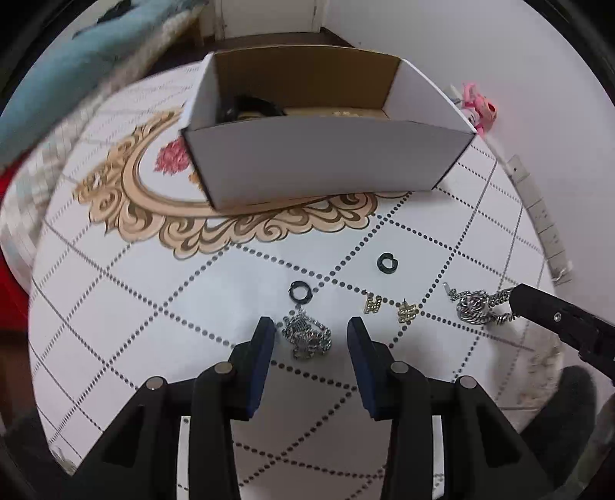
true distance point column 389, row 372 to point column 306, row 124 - 4.4 in.
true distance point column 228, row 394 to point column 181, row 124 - 4.5 in.
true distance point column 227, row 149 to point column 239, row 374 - 4.0 in.
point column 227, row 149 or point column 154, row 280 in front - Point column 227, row 149.
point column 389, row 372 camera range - 3.0 in.
